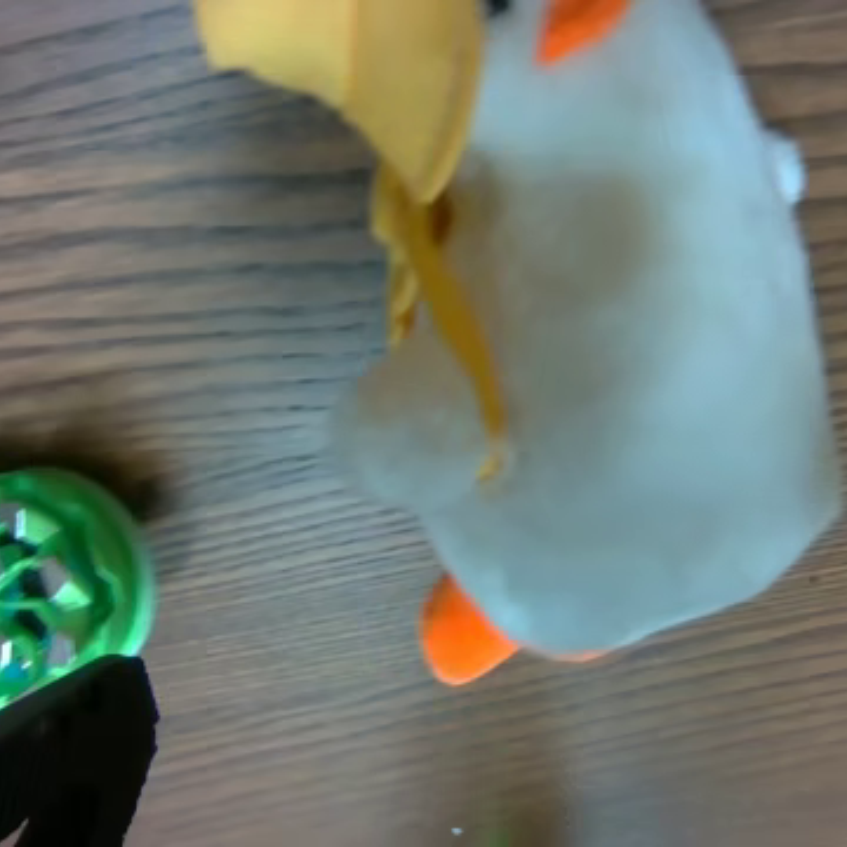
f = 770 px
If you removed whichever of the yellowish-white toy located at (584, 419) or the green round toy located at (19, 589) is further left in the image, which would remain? the yellowish-white toy
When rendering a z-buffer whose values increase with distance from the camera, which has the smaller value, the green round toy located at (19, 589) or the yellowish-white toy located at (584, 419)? the yellowish-white toy
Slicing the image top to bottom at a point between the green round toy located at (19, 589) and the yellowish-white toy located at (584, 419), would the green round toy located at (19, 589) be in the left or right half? left
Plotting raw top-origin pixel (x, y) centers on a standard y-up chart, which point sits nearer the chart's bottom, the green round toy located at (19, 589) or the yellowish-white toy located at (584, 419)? the yellowish-white toy
